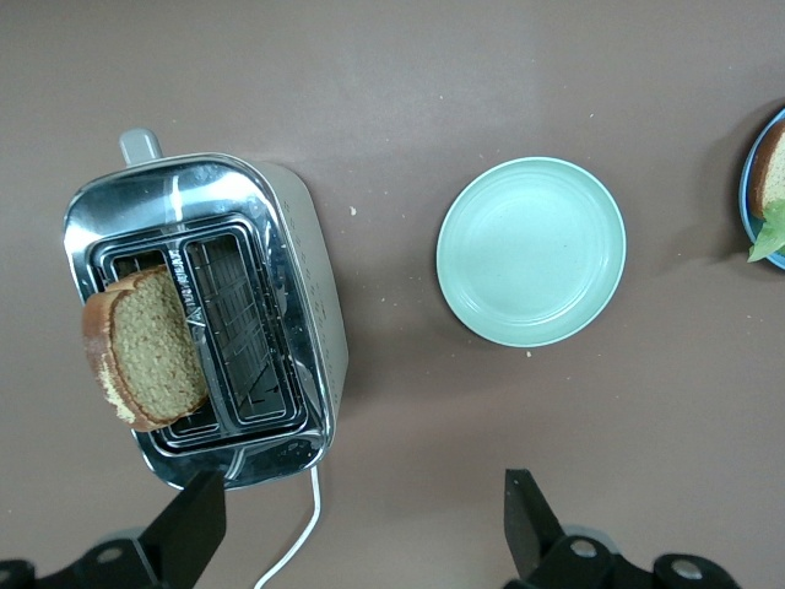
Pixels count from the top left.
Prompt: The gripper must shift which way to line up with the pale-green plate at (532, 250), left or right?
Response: right

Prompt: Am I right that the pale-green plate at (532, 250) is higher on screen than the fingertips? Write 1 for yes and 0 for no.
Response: 1

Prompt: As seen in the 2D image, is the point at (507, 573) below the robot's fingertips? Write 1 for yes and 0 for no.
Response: 1

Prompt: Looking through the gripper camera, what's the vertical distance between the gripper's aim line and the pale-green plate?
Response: up 0.084 metres

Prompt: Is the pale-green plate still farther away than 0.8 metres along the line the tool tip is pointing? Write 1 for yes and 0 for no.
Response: 0

